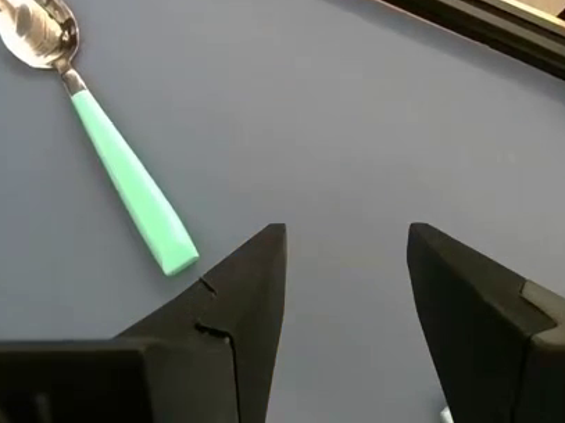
Query: By how much should the gripper move forward to bring its tips level with the pale-handled spoon at (35, 21)? A rough figure will do. Tell me briefly.
Result: 167 millimetres ahead.
Query: Where's the pale-handled spoon at (35, 21) relative to the claw, left or right? Tell me briefly.
Result: The pale-handled spoon at (35, 21)? left.
Query: How much up-down offset separates the pale-handled spoon at (35, 21) from the TCP's approach line in the tool frame? A rough figure will do. Tell me briefly.
Result: Offset is 47 millimetres up.
